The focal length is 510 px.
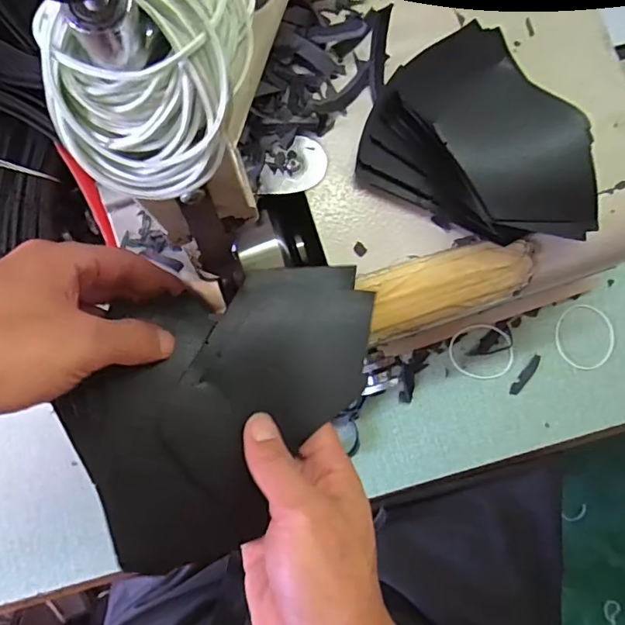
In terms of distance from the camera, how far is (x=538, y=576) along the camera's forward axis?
435 mm

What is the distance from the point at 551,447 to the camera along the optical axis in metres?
0.457

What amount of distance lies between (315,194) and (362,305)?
0.076 metres

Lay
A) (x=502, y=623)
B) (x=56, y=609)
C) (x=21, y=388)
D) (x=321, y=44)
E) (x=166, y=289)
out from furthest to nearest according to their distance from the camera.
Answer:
(x=56, y=609) > (x=502, y=623) > (x=321, y=44) > (x=166, y=289) > (x=21, y=388)

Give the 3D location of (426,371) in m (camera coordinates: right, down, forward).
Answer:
(0.102, 0.053, 0.458)

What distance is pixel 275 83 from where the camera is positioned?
1.063 feet

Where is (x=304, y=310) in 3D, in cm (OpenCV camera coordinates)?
(-0.5, -0.1, 30.5)

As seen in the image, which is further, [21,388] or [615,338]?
[615,338]

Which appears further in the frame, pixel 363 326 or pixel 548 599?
pixel 548 599

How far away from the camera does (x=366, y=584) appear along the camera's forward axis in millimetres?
229

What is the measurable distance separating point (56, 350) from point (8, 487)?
303mm

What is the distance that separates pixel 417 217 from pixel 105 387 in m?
0.206

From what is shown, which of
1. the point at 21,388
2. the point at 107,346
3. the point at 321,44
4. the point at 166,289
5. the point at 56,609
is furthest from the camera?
the point at 56,609

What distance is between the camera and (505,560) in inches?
17.10

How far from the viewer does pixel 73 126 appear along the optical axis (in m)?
0.145

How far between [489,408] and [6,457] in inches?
16.54

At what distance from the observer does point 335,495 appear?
255mm

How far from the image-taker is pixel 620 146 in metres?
0.334

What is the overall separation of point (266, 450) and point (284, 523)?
0.040 m

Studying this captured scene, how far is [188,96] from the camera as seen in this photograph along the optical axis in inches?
5.47

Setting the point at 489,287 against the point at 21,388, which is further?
the point at 489,287

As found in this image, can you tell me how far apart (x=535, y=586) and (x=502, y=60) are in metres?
0.408

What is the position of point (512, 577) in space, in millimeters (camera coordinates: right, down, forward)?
(168, 221, 429)
